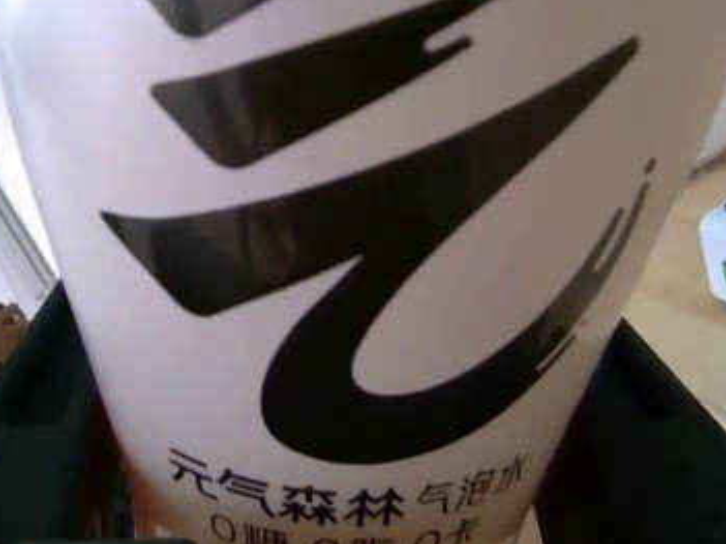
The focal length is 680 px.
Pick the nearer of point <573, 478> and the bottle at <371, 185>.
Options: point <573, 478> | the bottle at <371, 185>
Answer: the bottle at <371, 185>
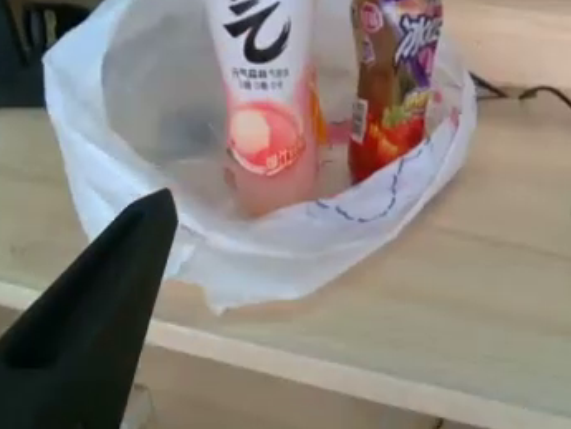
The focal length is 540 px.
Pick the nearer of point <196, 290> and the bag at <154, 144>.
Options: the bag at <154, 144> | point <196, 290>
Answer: point <196, 290>
